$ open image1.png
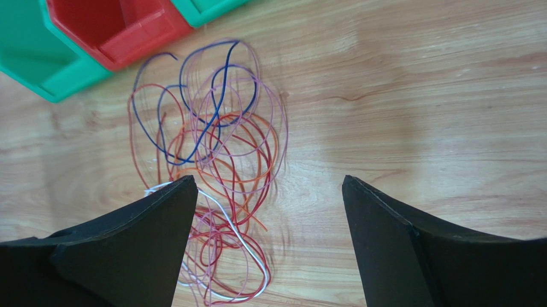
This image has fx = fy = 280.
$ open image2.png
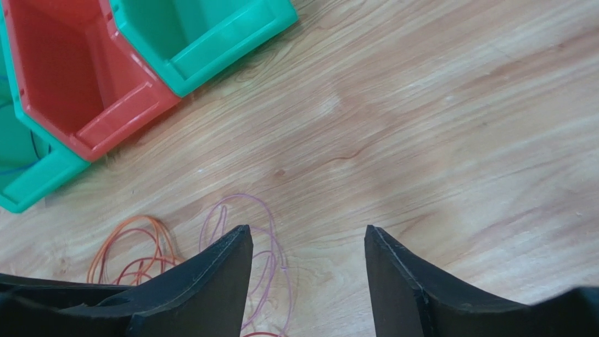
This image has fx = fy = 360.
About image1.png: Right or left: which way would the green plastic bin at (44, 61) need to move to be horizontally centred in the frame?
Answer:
Right.
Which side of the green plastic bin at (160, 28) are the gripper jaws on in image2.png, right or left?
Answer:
Right.
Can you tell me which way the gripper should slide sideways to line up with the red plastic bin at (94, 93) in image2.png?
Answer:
Left.
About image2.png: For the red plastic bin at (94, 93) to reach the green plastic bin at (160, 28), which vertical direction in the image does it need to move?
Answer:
Up.
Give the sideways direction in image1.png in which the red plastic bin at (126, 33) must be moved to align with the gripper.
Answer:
Right.
